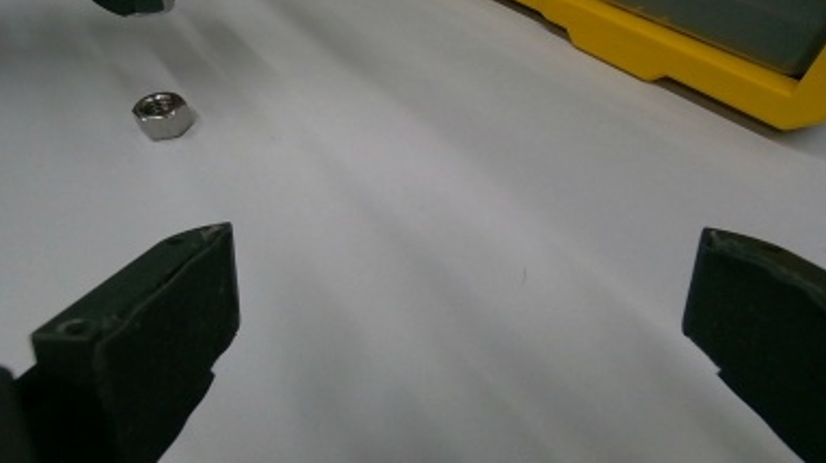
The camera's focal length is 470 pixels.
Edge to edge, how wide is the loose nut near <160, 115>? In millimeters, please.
23 millimeters

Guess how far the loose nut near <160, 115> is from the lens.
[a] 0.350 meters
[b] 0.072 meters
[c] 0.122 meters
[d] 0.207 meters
d

